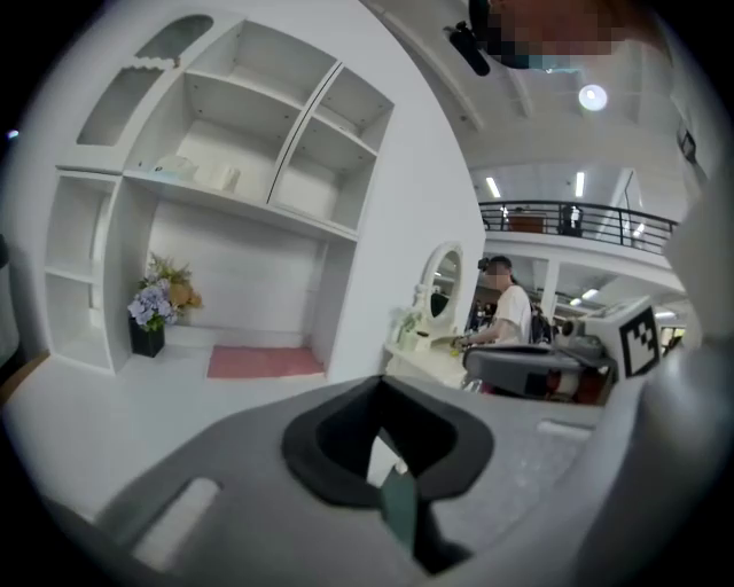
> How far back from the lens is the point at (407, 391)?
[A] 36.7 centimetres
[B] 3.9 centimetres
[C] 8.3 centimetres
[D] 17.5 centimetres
C
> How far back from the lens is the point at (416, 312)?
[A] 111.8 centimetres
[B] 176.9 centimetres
A
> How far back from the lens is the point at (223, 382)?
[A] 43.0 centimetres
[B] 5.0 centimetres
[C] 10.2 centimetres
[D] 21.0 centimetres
A
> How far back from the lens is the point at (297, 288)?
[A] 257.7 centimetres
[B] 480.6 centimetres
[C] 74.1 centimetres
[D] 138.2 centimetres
C
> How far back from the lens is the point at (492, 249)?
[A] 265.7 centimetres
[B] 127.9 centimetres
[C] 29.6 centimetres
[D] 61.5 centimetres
A
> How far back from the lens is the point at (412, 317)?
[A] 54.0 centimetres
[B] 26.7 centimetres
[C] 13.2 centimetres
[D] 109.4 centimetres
D
